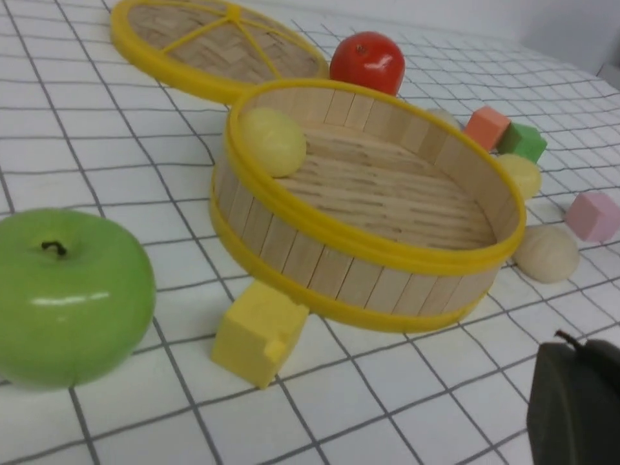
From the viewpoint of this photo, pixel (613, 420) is 86 mm away.
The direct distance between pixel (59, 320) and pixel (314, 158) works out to 251 mm.
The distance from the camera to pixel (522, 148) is 602 mm.
